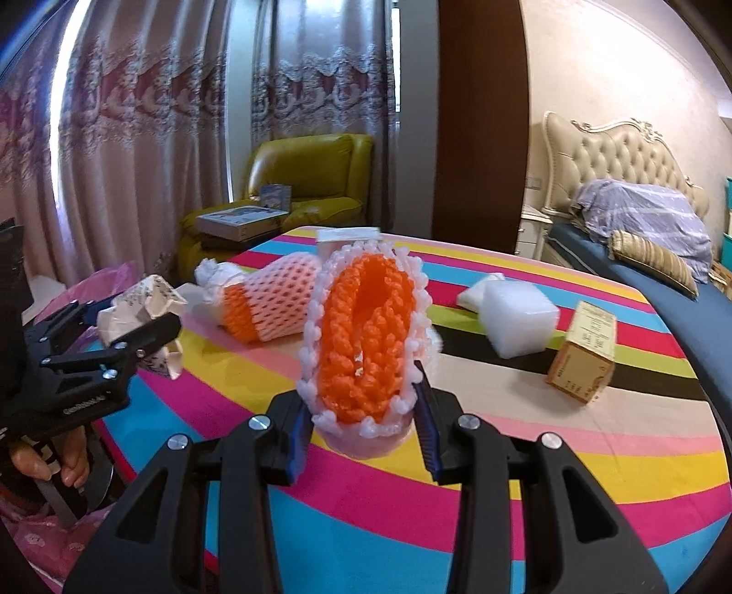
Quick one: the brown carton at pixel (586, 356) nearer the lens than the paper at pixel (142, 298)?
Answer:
Nope
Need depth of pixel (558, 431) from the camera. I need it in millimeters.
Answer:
That's 168 millimeters.
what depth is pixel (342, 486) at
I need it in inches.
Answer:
5.9 inches, roughly.
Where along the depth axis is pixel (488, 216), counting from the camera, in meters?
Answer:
That's 0.742 meters.
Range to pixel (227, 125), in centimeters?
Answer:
Around 138.1 centimeters.
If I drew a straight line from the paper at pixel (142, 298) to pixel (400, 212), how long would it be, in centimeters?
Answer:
About 162.9 centimeters apart.
